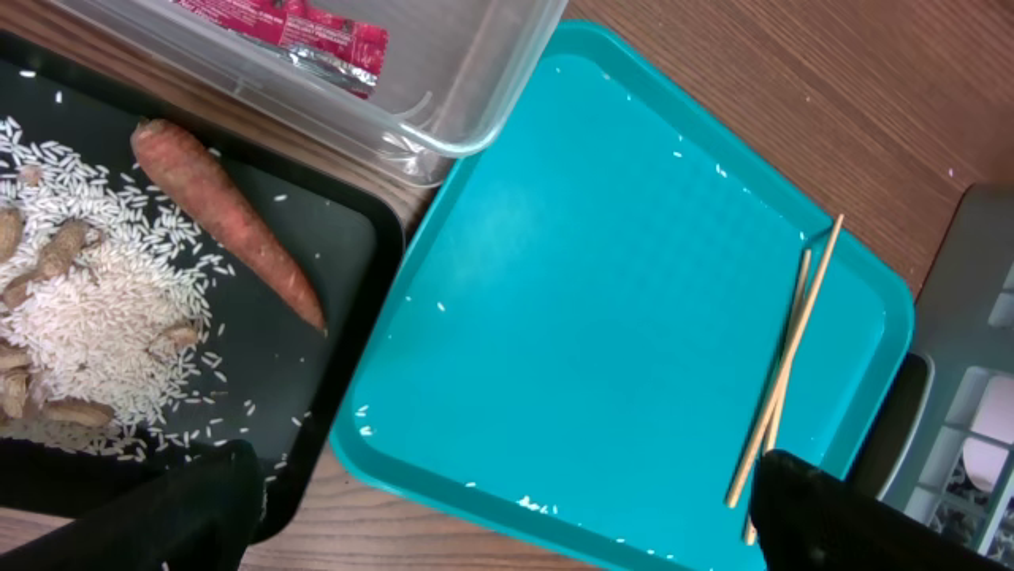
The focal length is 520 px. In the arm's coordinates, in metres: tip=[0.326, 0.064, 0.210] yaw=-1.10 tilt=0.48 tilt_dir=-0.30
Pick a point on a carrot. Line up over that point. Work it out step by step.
Carrot: at (181, 167)
Going straight down, the gripper lands at: (383, 305)
Gap right in the image ≈ -0.091 m
Gap up in the image ≈ 0.070 m
Image right, in the arm's axes = (cos(yaw), sin(yaw)) = (cos(-1.10), sin(-1.10)) = (0.454, -0.891)
Image up, in the arm's axes = (-sin(yaw), cos(yaw)) = (0.891, 0.454)
Move = gap right × image right + gap up × image up = -0.091 × (0.454, -0.891) + 0.070 × (0.891, 0.454) = (0.021, 0.113) m
Goal = tip + move = (0.326, 0.064) + (0.021, 0.113) = (0.347, 0.177) m
Distance to move = √(0.021² + 0.113²) = 0.115 m
Lined up before the move (within 0.02 m)? 0.115 ≥ 0.02, so no
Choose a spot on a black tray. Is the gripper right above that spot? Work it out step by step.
Black tray: at (290, 367)
Going straight down, the gripper lands at: (383, 305)
Gap right in the image ≈ -0.050 m
Gap up in the image ≈ -0.034 m
Image right, in the arm's axes = (cos(yaw), sin(yaw)) = (cos(-1.10), sin(-1.10)) = (0.454, -0.891)
Image up, in the arm's axes = (-sin(yaw), cos(yaw)) = (0.891, 0.454)
Move = gap right × image right + gap up × image up = -0.050 × (0.454, -0.891) + (-0.034) × (0.891, 0.454) = (-0.053, 0.029) m
Goal = tip + move = (0.326, 0.064) + (-0.053, 0.029) = (0.273, 0.093) m
Distance to move = √((-0.053)² + 0.029²) = 0.060 m
Lined up (within 0.02 m)? 0.060 ≥ 0.02, so no
